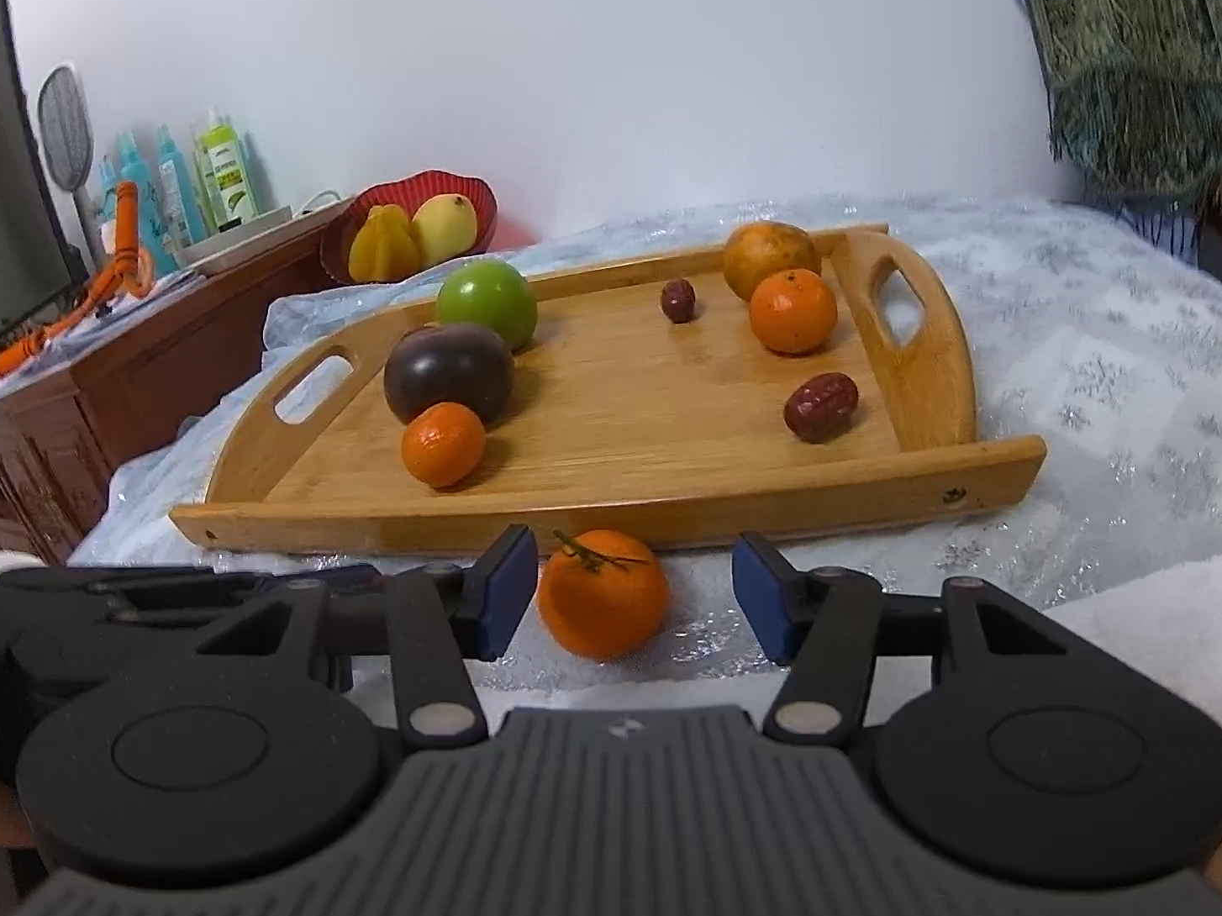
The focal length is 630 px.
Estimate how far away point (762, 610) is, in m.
0.103
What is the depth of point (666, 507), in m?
0.194
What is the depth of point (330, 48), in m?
0.741
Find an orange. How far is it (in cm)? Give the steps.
Position in the image: (602, 592)
Edge pixels: (540, 615), (665, 574)
Size in pixels = sqrt((665 - 540)**2 + (615 - 574)**2) = 132 px
Physical size ~ 4.0 cm
Distance = focal length * physical size / size in pixels = 630 * 4.0 / 132 = 19.1 cm
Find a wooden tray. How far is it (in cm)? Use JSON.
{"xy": [635, 508], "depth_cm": 19.6}
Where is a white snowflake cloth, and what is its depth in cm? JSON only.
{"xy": [1140, 374], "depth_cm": 22.2}
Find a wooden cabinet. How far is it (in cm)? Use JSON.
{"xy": [131, 357], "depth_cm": 43.7}
